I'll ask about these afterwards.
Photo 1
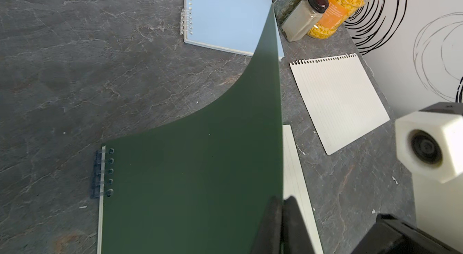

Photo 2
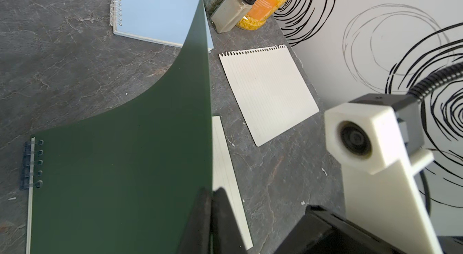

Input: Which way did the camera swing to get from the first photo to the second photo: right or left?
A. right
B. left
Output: A. right
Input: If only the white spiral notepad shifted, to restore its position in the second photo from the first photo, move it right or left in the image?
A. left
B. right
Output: A. left
